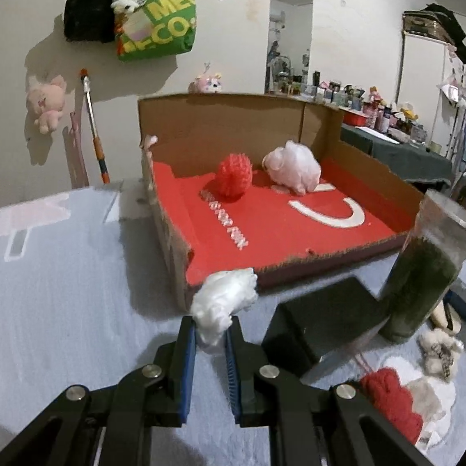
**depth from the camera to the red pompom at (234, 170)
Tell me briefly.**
It's about 30.8 cm away.

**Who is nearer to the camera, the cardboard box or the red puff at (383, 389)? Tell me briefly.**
I'd say the red puff.

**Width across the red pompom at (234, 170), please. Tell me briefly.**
About 4.9 cm.

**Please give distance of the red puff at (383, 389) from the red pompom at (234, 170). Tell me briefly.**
Approximately 28.6 cm.

